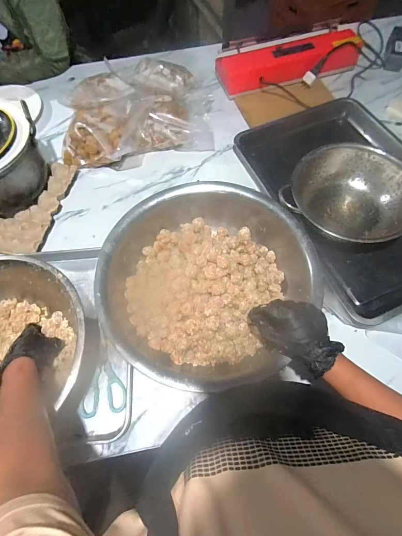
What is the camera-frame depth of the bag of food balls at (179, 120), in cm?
83.3
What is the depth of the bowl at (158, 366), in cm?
58.7
